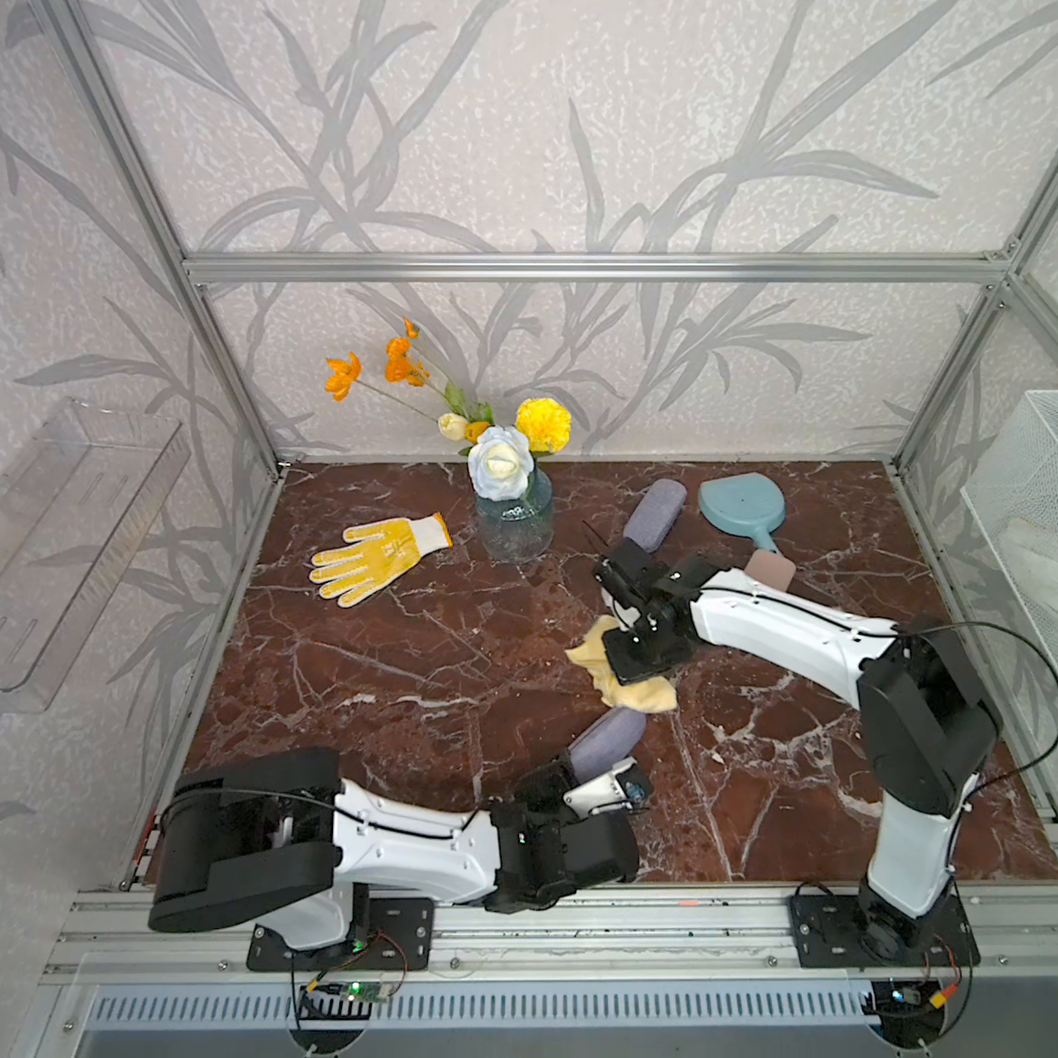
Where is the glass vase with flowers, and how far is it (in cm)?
(515, 496), 78.6 cm
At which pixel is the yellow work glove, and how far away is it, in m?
(374, 553), 1.095 m
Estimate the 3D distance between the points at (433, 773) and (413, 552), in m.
0.36
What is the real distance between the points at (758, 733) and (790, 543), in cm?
34.2
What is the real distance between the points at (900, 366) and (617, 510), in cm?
53.5
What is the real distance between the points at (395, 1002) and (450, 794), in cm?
22.0
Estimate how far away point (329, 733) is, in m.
0.91
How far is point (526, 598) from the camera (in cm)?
104.4
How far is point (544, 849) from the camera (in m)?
0.63
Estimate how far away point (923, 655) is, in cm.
52.9
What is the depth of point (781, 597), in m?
0.59
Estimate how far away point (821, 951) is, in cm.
73.6
